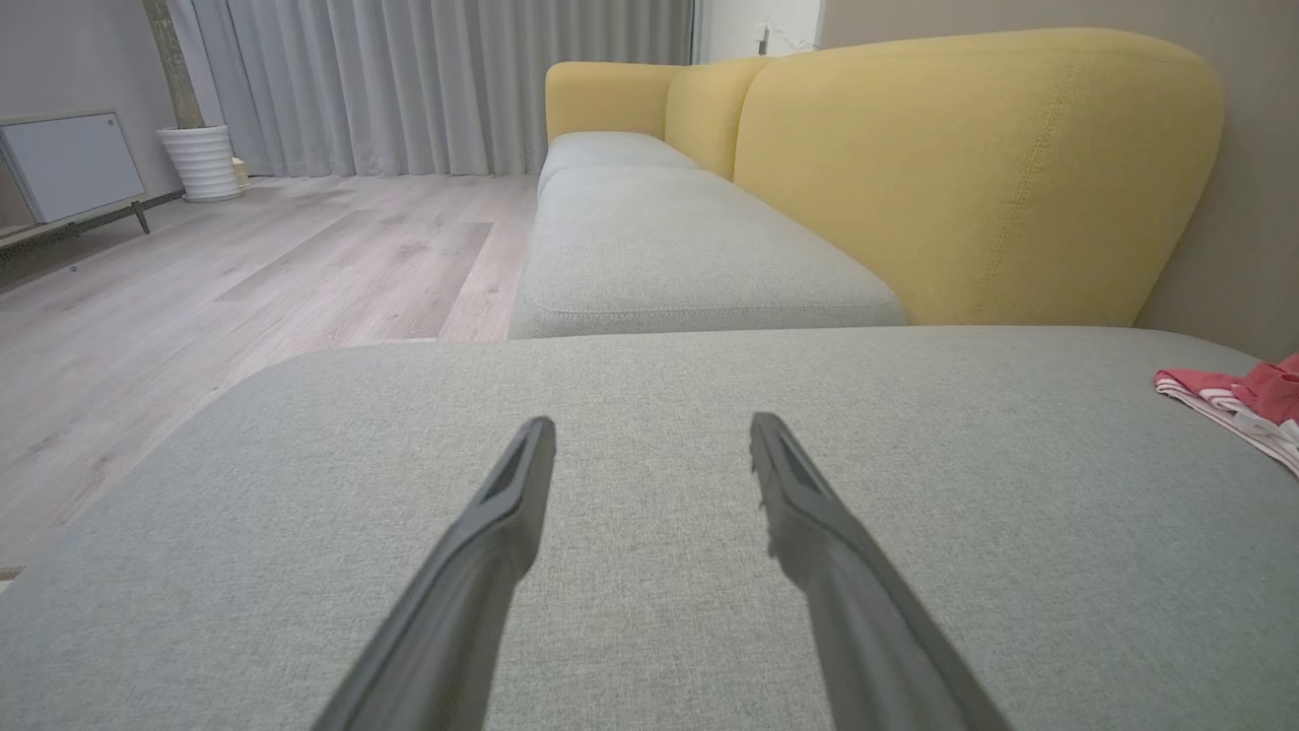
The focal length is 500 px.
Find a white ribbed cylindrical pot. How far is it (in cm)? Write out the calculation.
Position in the image: (200, 153)
Endpoints: (176, 168), (232, 155)
Size in the image = sqrt((232 - 176)^2 + (168 - 155)^2) = 57 px
True size: about 27.8 cm
Depth = focal length * true size / size in the image = 500 * 27.8 / 57 = 243.9 cm
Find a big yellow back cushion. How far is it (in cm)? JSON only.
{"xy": [989, 158], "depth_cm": 60.5}
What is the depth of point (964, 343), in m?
0.473
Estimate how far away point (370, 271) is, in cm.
169.6
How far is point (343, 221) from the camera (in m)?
2.295
